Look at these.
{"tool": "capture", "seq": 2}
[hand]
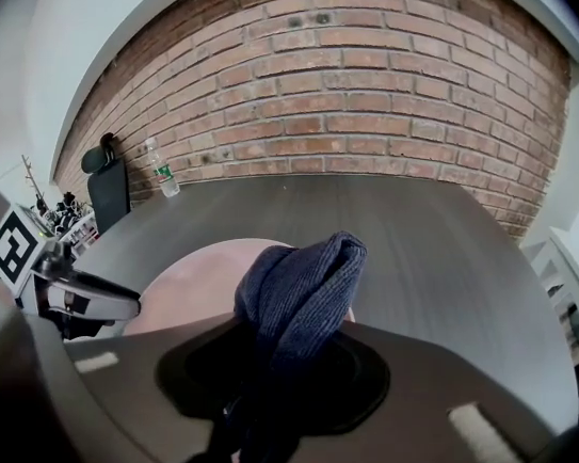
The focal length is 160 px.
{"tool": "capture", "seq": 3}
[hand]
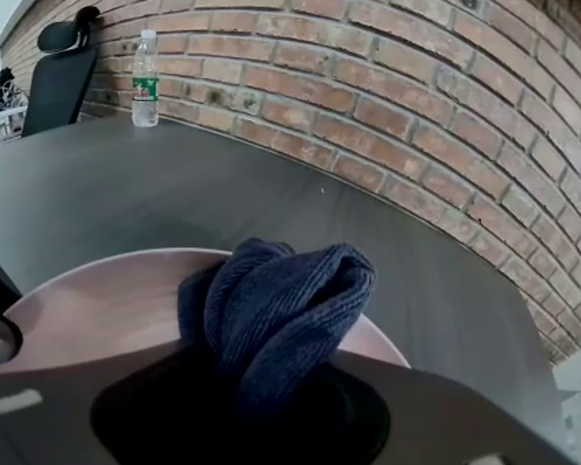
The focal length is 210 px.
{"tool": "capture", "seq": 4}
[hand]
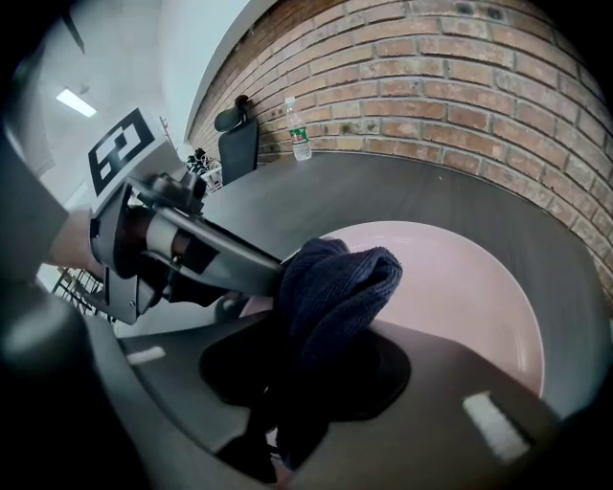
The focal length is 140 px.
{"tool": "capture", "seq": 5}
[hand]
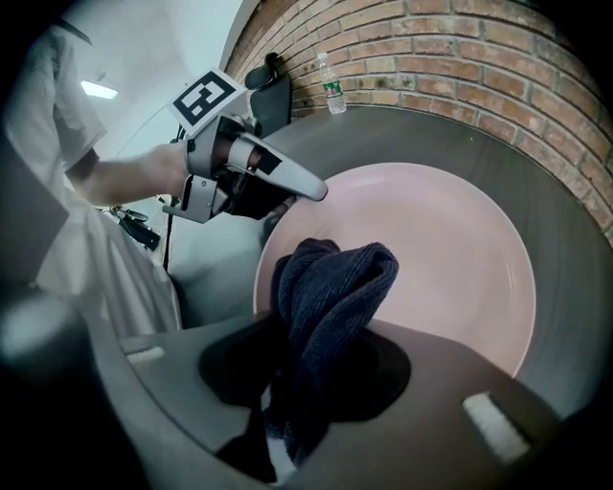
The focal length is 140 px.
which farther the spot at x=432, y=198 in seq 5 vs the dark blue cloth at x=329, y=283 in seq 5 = The spot at x=432, y=198 in seq 5
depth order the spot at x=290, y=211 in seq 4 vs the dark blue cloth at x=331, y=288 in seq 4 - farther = The spot at x=290, y=211 in seq 4
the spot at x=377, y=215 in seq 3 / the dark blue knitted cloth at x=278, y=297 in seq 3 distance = 0.34 m
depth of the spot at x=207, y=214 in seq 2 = 0.37 m
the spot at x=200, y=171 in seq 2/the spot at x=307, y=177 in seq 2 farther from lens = The spot at x=200, y=171 in seq 2
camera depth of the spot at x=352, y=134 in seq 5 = 0.30 m
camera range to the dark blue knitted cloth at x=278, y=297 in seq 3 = 0.07 m
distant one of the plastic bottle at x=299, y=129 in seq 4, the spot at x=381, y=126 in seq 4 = The plastic bottle at x=299, y=129 in seq 4
